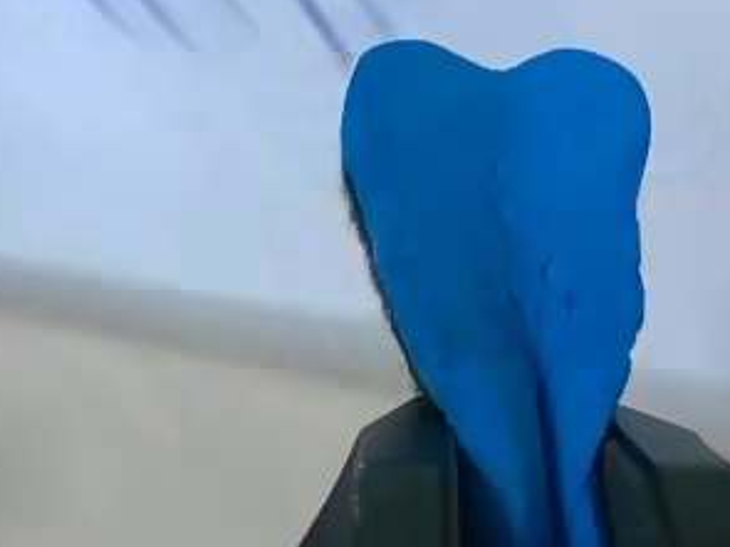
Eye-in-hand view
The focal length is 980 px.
Find the distance between the spot at pixel <496, 293> and the camera.
1) 5.8 centimeters
2) 9.0 centimeters
2) 9.0 centimeters
how far away is the spot at pixel <466, 305> from the spot at pixel <478, 194>
1.3 centimeters.
Give the depth of the spot at pixel <602, 516> relative to the camera.
1) 7.9 centimeters
2) 29.7 centimeters
3) 12.3 centimeters
4) 19.1 centimeters
1) 7.9 centimeters
Is the distance from the camera to the spot at pixel <219, 3> smaller than the distance from the camera to the spot at pixel <602, 258>?
1) No
2) Yes
1) No
For this image, determine the depth of the spot at pixel <488, 132>.
1) 29.1 centimeters
2) 14.4 centimeters
3) 10.1 centimeters
4) 20.5 centimeters
3) 10.1 centimeters
How far does the spot at pixel <219, 3> sit from the spot at pixel <496, 293>?
1) 6.4 centimeters
2) 13.2 centimeters
3) 9.2 centimeters
2) 13.2 centimeters
Along the viewing direction, how far away is the spot at pixel <466, 305>?
1) 9.0 centimeters
2) 4.7 centimeters
3) 2.4 centimeters
1) 9.0 centimeters
